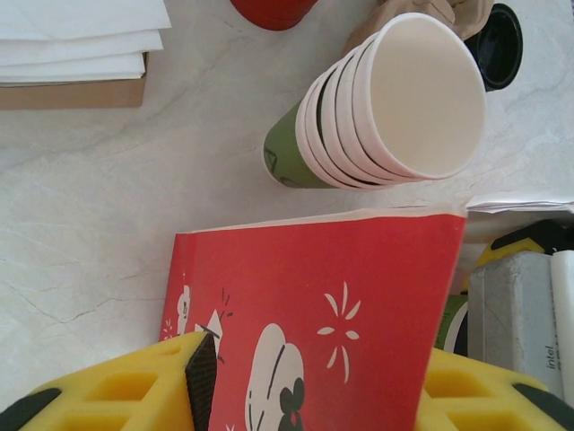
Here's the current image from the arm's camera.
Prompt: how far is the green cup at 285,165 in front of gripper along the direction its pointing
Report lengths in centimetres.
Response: 19.1

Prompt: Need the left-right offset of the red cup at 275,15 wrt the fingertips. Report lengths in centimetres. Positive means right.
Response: -0.6

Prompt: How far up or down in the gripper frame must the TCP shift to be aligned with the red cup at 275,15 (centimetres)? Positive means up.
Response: 9.7

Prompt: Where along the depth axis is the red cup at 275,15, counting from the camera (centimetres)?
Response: 31.6

